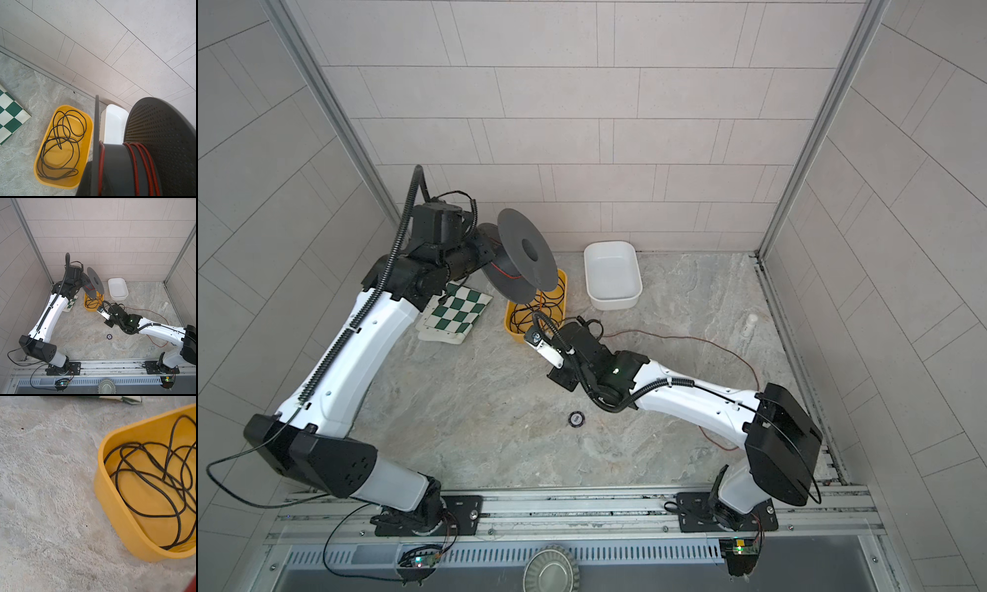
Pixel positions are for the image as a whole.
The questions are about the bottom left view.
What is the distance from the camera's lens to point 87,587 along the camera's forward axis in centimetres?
27.2

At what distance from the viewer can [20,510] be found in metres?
0.291

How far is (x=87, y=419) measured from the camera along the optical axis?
15.34 inches

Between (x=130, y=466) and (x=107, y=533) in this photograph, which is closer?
(x=107, y=533)

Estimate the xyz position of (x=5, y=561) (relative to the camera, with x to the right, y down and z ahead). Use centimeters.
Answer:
(-10.2, 7.1, 26.0)

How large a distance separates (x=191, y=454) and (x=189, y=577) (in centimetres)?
19.4

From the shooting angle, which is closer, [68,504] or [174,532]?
[68,504]

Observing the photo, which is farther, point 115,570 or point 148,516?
point 148,516

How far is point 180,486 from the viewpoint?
37.9 cm

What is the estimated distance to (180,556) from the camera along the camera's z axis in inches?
9.83

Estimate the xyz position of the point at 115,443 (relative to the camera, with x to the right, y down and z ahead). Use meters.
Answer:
(0.021, -0.058, 0.315)

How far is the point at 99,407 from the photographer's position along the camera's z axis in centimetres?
40.9

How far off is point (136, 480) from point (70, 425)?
0.412ft

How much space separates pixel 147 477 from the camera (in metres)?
0.367

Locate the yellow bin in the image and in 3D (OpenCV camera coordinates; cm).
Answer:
[109,497], at (1.3, 0.6, 28.3)

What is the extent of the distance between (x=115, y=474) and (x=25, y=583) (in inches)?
6.97

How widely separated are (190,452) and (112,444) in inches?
6.73

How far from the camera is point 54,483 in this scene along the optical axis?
0.322 meters
